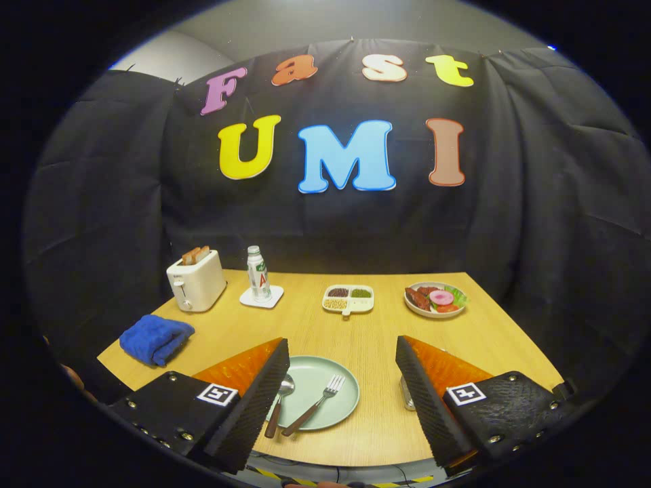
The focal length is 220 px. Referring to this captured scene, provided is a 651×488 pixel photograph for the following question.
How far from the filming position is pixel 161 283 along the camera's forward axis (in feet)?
3.633

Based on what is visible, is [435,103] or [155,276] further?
[155,276]

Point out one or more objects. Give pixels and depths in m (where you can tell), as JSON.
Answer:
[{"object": "tabletop", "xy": [369, 339], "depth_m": 0.480}, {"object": "plate", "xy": [338, 401], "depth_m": 0.295}, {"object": "wire cutlery holder", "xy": [407, 394]}]

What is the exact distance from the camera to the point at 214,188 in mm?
903

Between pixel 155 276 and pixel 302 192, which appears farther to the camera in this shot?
pixel 155 276

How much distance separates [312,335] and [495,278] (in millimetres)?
768

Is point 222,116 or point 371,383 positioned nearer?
point 371,383

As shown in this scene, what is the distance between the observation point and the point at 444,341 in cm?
42.3

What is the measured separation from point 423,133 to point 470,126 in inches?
8.15

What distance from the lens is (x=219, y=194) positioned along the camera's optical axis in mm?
904

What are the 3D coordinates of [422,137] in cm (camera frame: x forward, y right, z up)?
(65.5, 33.7, 44.1)

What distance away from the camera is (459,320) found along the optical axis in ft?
1.617

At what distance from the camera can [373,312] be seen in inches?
23.36

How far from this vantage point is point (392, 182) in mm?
721

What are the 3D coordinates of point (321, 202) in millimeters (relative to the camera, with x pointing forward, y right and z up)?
(805, -15, 173)

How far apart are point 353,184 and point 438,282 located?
1.615ft

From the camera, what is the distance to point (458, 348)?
38.9cm

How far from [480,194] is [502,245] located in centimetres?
24.8
